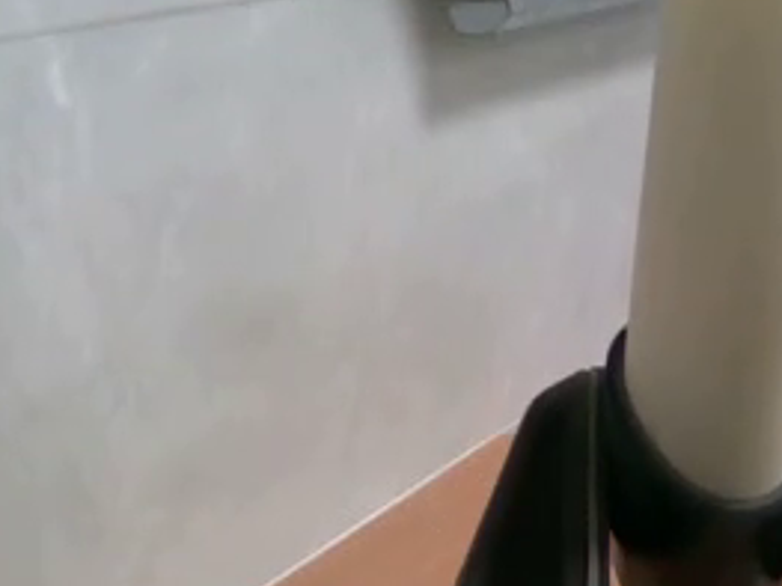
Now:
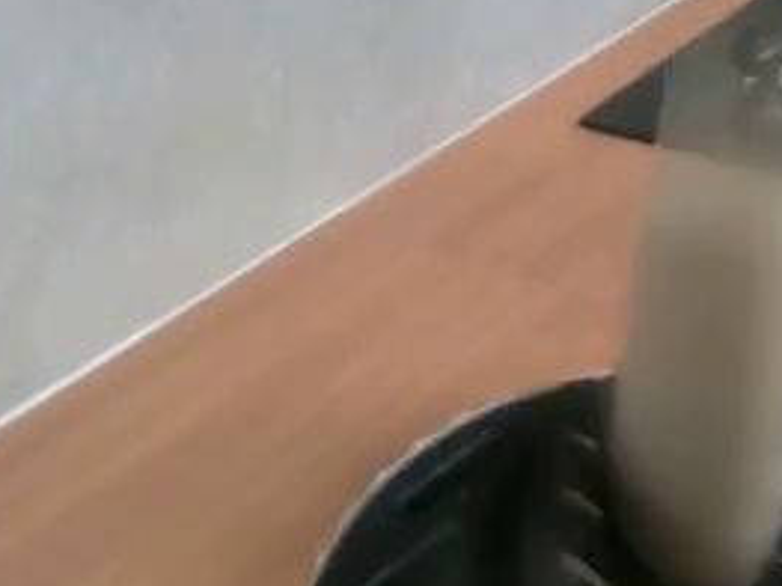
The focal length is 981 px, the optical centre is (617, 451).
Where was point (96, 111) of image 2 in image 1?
[210, 439]
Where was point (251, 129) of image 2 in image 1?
[328, 443]
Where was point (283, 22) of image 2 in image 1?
[361, 360]
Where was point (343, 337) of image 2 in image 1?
out of view
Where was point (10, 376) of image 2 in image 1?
out of view
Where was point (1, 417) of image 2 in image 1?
out of view
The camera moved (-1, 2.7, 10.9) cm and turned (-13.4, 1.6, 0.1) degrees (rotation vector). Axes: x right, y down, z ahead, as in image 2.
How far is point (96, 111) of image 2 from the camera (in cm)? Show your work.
Same point in image 1: (210, 439)
Lens distortion: small
Corrected for the turn = (210, 439) rotated by (13.4, -1.6, -0.1) degrees = (164, 204)
Parallax in y = 204 - 111 = 93 px
Pixels from centre = 204 - 451 = -247 px
Depth = (focal length * move down - pixels from centre * move ahead) / parallax = (981 * 2.7 - (-247) * 10.9) / 93 = (2648.7 - (-2692.3)) / 93 = 5341 / 93 = 57.4 cm
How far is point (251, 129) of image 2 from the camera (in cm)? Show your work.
Same point in image 1: (328, 443)
Lens distortion: small
Corrected for the turn = (328, 443) rotated by (13.4, -1.6, -0.1) degrees = (288, 208)
Parallax in y = 208 - 129 = 79 px
Pixels from centre = 208 - 451 = -243 px
Depth = (focal length * move down - pixels from centre * move ahead) / parallax = (981 * 2.7 - (-243) * 10.9) / 79 = (2648.7 - (-2648.7)) / 79 = 5297.4 / 79 = 67.1 cm
